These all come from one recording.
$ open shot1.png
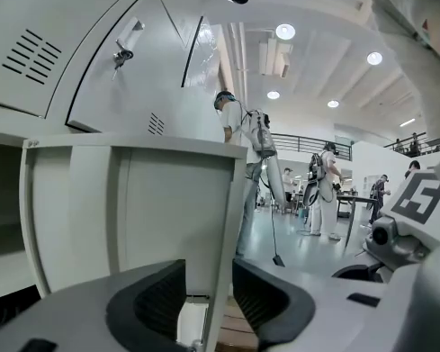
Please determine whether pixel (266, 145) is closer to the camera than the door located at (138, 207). No
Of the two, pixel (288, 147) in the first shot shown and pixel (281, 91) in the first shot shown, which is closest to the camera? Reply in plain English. The nearer one is pixel (281, 91) in the first shot shown.
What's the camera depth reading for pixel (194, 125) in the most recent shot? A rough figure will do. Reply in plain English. Roughly 478 millimeters from the viewpoint.
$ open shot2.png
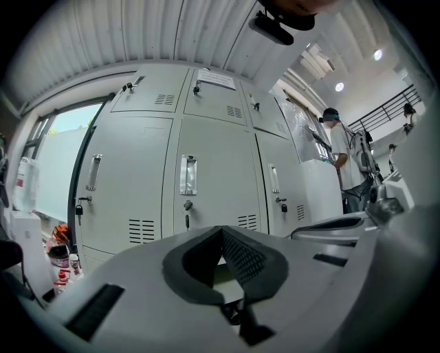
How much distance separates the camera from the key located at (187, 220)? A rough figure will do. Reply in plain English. Its depth is about 203 millimeters.
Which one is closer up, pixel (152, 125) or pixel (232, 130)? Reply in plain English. Pixel (152, 125), by the look of it.
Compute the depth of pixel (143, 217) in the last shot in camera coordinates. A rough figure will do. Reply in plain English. Close to 210 millimeters.
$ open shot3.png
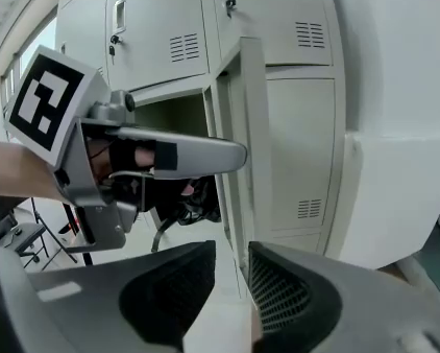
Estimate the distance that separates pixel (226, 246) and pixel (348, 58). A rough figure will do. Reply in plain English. That's roughly 658 millimeters.
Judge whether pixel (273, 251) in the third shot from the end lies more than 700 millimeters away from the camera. Yes
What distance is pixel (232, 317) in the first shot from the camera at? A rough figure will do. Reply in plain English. 543 millimeters, roughly.
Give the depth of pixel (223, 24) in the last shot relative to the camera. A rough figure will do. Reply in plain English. Around 255 millimeters.
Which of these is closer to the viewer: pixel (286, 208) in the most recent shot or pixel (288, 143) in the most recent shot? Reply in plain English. Going with pixel (288, 143) in the most recent shot.
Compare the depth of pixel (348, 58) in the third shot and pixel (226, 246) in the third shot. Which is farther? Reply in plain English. Pixel (226, 246) in the third shot sits farther back.
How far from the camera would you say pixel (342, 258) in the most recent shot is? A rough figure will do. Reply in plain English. 380 millimeters from the camera.
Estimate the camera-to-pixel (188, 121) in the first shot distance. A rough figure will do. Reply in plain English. About 469 millimeters.
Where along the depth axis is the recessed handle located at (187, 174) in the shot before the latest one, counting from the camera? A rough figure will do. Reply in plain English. Its depth is about 265 millimeters.
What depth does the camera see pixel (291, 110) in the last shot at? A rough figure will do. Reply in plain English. Maybe 316 millimeters.
